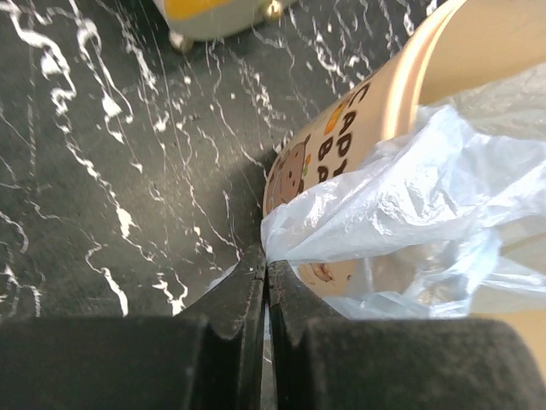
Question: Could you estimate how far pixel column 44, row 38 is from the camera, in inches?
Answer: 13.2 in.

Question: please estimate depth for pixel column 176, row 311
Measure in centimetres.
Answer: 35.3 cm.

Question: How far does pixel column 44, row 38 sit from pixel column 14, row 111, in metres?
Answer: 0.074 m.

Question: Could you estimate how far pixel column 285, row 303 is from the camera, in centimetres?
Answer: 8.6 cm.

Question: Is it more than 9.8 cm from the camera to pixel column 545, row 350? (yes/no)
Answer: Yes.

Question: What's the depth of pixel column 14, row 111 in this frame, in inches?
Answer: 12.6 in.

